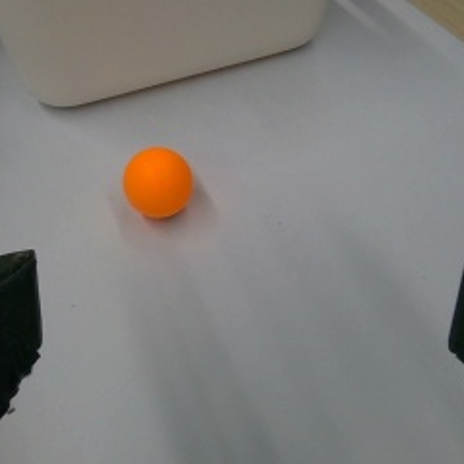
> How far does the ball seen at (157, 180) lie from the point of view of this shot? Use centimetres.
22.4 cm from the camera.
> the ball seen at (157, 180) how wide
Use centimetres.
Approximately 3.9 cm.
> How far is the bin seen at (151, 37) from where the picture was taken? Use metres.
Maybe 0.278 m.
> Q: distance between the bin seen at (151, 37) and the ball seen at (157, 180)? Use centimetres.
approx 11.5 cm
